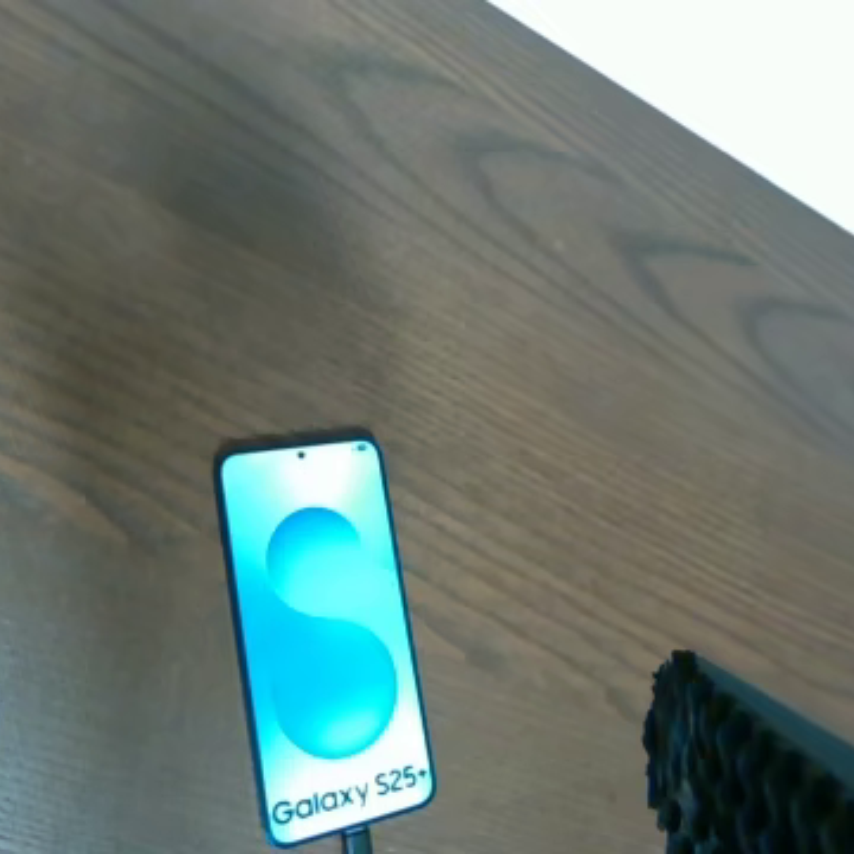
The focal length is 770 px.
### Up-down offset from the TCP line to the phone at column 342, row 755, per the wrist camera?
It's 18.3 cm down.

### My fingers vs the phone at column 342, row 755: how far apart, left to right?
I'd say 1.0 cm right.

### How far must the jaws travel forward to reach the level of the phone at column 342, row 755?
About 15.0 cm, forward only.

